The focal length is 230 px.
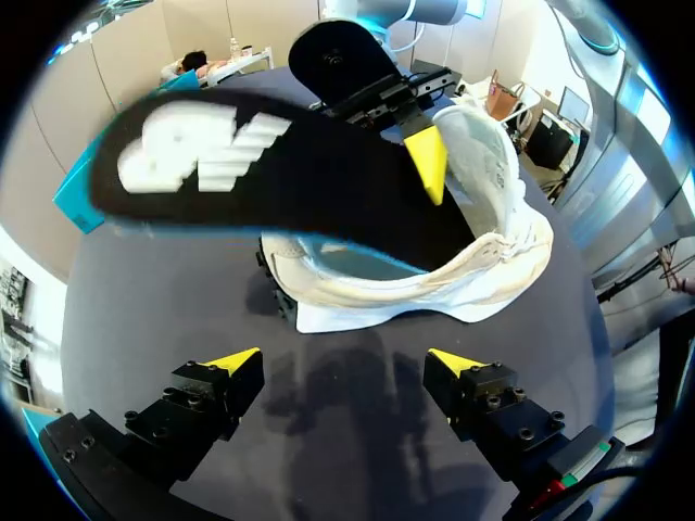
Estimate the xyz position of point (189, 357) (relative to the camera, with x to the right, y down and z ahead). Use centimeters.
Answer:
(-15.2, 9.0, 17.3)

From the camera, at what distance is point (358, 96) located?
141 mm

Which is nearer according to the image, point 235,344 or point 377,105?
point 377,105

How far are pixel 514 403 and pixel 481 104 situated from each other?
193.5cm

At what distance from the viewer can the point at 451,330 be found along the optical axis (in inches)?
7.43

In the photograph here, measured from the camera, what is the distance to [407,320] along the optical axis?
7.66 inches

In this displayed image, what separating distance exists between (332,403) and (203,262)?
197mm

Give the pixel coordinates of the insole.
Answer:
(262, 162)

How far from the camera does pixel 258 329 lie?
0.190 meters

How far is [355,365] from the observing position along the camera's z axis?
0.177 meters

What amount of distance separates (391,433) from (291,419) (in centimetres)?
8.3

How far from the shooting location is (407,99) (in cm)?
12.4

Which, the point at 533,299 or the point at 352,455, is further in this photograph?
the point at 533,299

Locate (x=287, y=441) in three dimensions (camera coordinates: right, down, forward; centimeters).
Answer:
(-4.8, 14.5, 14.5)

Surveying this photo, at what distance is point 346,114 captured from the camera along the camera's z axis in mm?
150

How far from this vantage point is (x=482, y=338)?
18.3cm

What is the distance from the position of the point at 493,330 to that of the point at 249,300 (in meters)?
0.239

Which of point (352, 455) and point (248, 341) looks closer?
point (352, 455)
